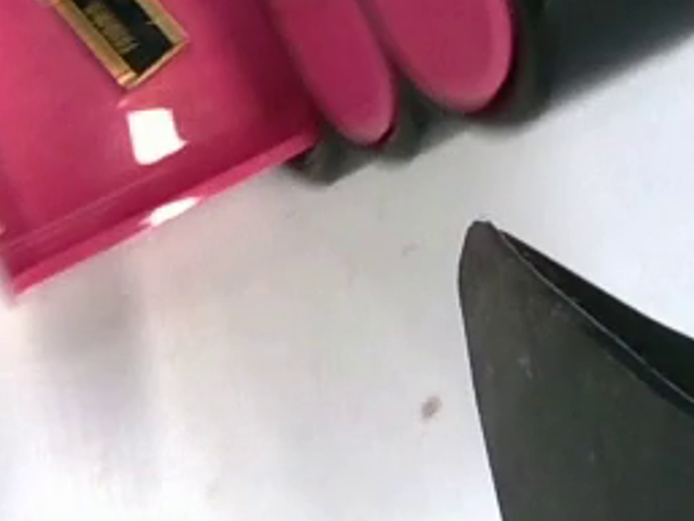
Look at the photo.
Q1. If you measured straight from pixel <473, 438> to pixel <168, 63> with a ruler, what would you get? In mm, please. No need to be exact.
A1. 171 millimetres

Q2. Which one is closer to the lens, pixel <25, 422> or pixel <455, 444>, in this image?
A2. Pixel <25, 422>

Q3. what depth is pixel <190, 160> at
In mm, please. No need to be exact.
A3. 344 millimetres

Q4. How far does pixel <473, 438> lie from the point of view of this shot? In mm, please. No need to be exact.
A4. 392 millimetres

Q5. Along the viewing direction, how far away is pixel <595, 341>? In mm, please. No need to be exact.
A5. 107 millimetres

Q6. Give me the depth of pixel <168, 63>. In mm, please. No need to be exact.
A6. 342 millimetres

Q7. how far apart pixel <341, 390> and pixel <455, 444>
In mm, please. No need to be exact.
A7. 46 millimetres

